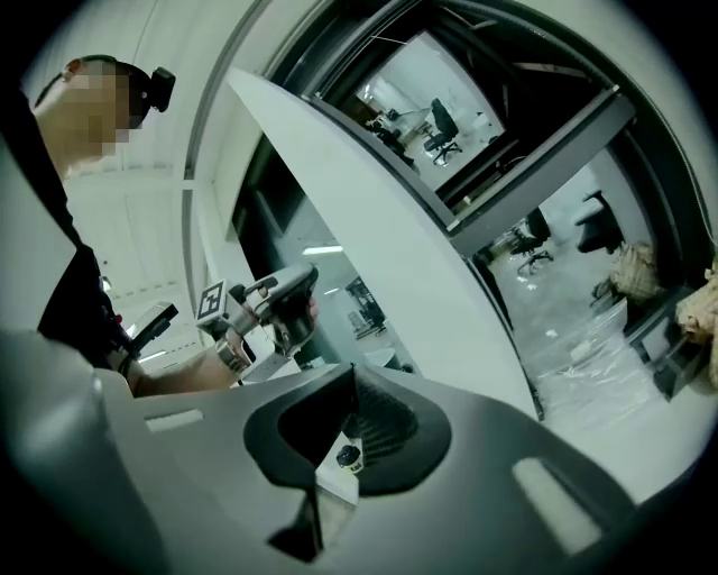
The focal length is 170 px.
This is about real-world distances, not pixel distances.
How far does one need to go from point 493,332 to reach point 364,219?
170mm

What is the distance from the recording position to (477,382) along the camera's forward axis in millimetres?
138

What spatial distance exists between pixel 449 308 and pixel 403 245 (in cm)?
7.4

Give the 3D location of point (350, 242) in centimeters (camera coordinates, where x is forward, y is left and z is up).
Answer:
(19.5, 0.9, 4.7)

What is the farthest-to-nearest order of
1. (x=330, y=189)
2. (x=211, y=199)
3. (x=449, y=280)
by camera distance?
(x=211, y=199) > (x=330, y=189) > (x=449, y=280)

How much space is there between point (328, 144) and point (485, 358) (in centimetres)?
30.0

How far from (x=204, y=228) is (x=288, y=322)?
110.6cm

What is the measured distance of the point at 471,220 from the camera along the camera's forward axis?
1.106 feet

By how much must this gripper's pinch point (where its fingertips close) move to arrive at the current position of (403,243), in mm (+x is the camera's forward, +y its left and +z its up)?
(52, -50, 91)

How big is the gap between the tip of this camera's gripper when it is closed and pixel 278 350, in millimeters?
140

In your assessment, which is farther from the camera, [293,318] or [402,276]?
[293,318]

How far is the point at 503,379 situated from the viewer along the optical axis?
12.1cm

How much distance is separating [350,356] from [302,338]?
90.6cm

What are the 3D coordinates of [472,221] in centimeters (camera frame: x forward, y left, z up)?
(33.4, -26.3, 13.9)

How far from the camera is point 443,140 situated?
7.689ft

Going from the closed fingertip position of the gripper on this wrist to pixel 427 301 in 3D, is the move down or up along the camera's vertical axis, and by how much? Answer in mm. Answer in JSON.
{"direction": "up", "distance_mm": 34}

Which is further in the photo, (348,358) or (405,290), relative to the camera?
(348,358)

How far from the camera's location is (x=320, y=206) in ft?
0.691

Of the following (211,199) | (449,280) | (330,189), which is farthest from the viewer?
(211,199)

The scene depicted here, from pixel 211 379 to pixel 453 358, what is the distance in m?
0.322

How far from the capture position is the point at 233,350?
19.8 cm

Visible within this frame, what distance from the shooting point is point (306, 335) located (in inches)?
9.73

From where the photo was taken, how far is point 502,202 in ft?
0.927

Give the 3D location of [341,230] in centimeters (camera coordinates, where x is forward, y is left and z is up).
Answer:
(19.9, 2.0, 6.2)

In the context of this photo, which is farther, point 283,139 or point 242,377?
point 283,139

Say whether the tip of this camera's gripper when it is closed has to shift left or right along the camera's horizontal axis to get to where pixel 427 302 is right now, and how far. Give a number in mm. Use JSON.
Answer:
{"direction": "right", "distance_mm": 74}

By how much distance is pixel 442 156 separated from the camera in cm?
250.6
